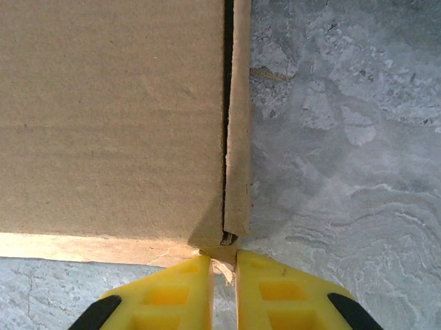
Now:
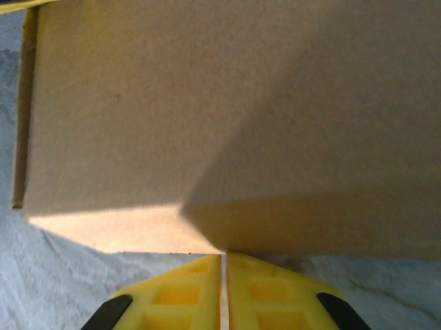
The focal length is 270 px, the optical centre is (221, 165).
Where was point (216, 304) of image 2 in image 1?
on the gripper
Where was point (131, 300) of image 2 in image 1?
on the gripper
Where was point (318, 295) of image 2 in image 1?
on the gripper
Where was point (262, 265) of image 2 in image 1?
on the gripper
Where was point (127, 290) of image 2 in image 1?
on the gripper
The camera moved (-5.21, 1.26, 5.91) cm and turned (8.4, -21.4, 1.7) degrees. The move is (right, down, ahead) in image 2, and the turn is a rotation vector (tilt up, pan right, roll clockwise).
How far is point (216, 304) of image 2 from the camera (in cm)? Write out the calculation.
In image 1: it moves with the camera, so can't triangulate
Depth: about 6.1 cm
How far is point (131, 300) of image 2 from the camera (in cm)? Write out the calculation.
In image 1: it moves with the camera, so can't triangulate
Depth: about 6.2 cm
